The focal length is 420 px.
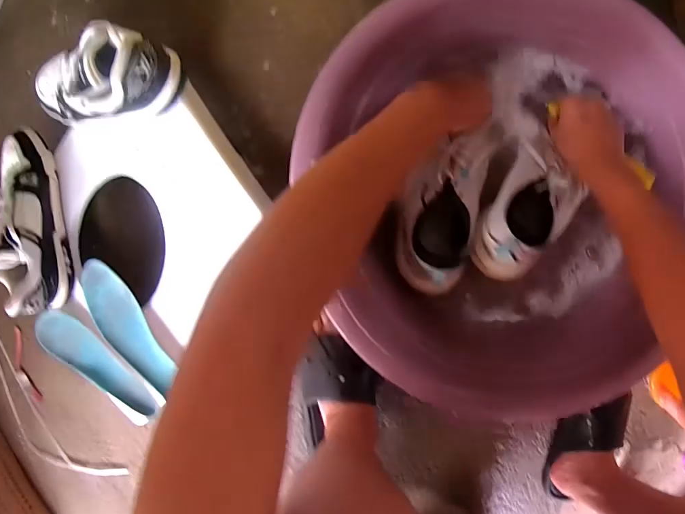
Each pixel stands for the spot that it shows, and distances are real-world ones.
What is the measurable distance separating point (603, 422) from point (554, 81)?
0.477 metres

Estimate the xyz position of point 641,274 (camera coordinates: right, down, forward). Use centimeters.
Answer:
(23.4, 0.9, 27.1)

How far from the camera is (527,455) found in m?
0.572

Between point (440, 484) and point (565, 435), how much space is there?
0.740ft

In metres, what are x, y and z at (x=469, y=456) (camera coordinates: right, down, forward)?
(0.189, 0.316, 0.586)

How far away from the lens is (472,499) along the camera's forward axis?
612mm

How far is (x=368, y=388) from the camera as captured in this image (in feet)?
1.706

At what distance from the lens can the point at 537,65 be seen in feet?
1.431

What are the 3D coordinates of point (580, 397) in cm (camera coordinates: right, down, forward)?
(23.6, 14.3, 35.7)

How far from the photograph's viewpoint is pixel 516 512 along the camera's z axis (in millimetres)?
606

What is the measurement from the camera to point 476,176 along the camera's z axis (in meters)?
0.444

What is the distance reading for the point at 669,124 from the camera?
355mm

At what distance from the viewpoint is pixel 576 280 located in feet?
1.563

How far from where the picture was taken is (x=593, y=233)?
1.524 feet
